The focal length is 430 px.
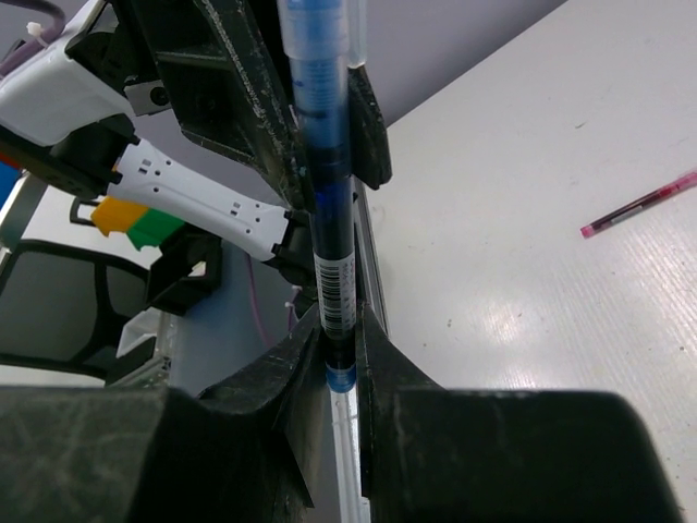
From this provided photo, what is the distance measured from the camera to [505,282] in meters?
0.485

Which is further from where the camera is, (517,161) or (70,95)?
(517,161)

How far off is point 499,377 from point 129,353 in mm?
1065

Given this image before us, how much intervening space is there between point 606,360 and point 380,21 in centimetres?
54.9

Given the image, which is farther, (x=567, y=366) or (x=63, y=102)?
(x=567, y=366)

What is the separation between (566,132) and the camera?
0.516m

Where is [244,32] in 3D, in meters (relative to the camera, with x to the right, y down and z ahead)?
(-0.022, -0.044, 0.082)

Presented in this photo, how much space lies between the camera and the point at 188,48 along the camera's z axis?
0.120m

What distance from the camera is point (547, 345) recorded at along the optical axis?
429 mm

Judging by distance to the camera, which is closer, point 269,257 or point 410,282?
point 269,257

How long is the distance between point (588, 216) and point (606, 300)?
0.097m

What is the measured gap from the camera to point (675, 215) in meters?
0.403

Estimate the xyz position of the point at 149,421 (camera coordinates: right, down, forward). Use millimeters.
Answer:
(-16, 13, 33)

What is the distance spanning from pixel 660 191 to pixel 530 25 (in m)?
0.387

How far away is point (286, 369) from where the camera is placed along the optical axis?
8.8 cm

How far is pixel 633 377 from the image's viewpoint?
0.372 metres

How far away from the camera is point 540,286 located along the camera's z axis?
1.505 feet

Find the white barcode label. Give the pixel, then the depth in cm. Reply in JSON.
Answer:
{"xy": [335, 275], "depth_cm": 10.2}

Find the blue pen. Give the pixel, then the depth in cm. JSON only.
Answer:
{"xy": [332, 218], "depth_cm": 9.1}
